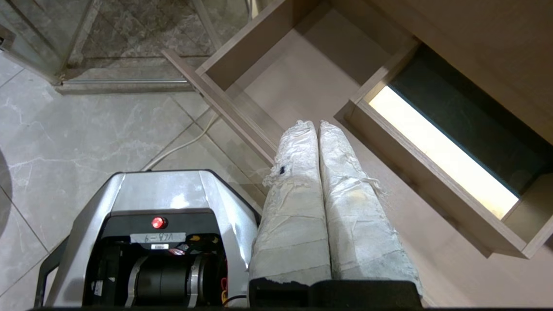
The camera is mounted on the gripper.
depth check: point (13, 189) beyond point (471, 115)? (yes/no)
Yes.

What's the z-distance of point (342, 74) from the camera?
Approximately 0.762 metres.

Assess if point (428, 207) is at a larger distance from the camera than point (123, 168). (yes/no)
No.

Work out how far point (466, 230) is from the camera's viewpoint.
Approximately 0.649 metres.

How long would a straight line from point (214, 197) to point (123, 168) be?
Approximately 0.471 metres.

